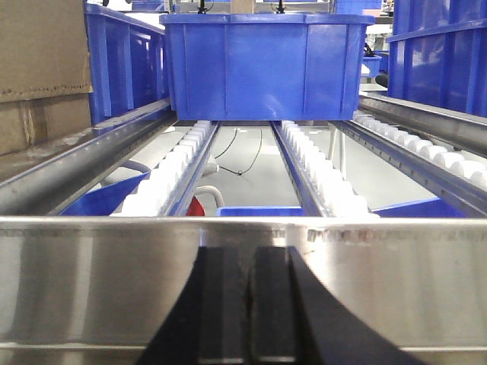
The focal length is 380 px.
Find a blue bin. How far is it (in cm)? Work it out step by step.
Pixel: (240, 66)
Edge pixels: (168, 68), (359, 66)
Apparent size = √((359 − 168)² + (68 − 66)²) = 191 px
Physical size ≈ 33.3 cm
Distance from the camera = focal length × physical size ÷ apparent size = 380 × 33.3 ÷ 191 = 66.3 cm
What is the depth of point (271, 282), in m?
0.093
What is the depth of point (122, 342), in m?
0.187
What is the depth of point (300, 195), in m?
0.392
